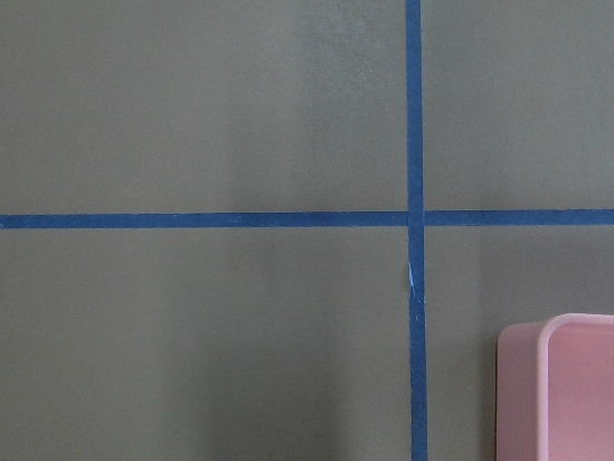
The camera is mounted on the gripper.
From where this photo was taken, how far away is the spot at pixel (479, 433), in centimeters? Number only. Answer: 31.9
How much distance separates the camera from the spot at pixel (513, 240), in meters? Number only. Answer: 0.332
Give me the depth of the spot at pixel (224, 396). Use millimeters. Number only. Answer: 337
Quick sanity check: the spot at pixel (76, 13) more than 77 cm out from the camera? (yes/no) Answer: No.
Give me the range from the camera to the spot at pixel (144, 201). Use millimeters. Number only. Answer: 359
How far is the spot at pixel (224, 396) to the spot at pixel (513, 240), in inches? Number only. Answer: 8.4
